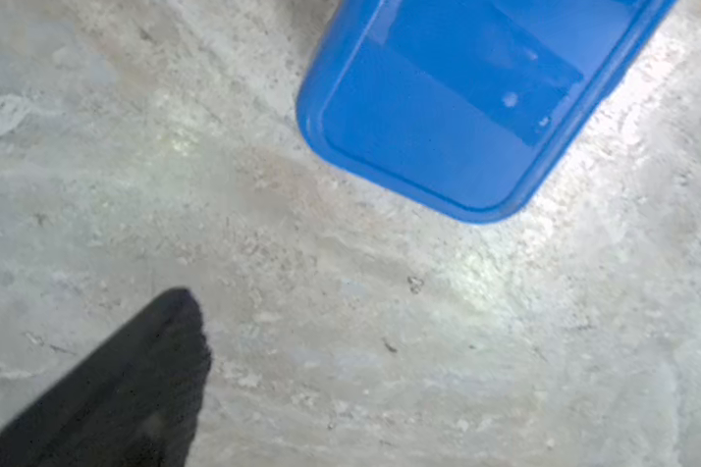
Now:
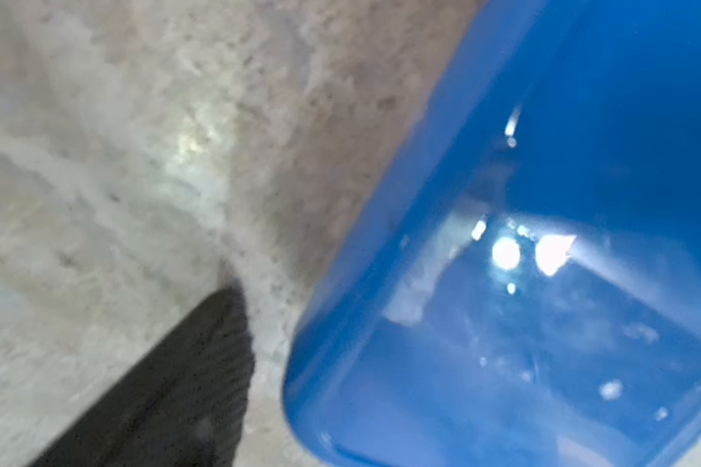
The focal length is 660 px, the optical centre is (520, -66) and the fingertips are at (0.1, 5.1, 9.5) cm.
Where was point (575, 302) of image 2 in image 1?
[486, 31]
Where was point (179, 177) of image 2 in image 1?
out of view
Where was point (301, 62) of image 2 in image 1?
out of view
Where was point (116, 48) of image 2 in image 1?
out of view
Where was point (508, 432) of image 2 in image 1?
[444, 133]
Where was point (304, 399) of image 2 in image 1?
[310, 111]
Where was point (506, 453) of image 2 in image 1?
[443, 151]
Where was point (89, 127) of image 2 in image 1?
out of view
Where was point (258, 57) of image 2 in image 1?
out of view
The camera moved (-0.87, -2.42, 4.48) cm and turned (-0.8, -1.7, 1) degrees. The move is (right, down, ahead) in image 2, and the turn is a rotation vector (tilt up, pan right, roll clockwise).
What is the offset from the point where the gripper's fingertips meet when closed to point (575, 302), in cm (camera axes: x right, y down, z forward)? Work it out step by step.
In image 1: (486, 31)
Lens distortion: small
With the camera's turn undone = (486, 31) rotated by (0.8, 1.7, -1) degrees = (507, 22)
Shift in y = 22 − 302 = -280 px
Pixels from centre = 22 − (-66) = 88 px
Depth = (focal length × move down − pixels from centre × move ahead) / shift = (660 × (-2.42) − 88 × 4.48) / (-280) = (-1597.2 − 394.24) / (-280) = -1991.44 / (-280) = 7.1 cm
Right of the camera ≈ 0.6 cm
Down from the camera ≈ 3.7 cm
Offset = (right, down, depth) − fingertips = (0.6, 3.7, 7.1) − (0.1, 5.1, 9.5) = (0.5, -1.4, -2.4) cm
Would the fingertips close on that exact spot? no
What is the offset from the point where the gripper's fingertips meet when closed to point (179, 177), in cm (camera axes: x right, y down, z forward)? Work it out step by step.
In image 1: out of view, so can't triangulate
Depth by eye ≈ 8.7 cm
Right of the camera ≈ -4.5 cm
Down from the camera ≈ 2.9 cm
Offset = (right, down, depth) − fingertips = (-4.5, 2.9, 8.7) − (0.1, 5.1, 9.5) = (-4.6, -2.2, -0.8) cm
Would the fingertips close on that exact spot? no
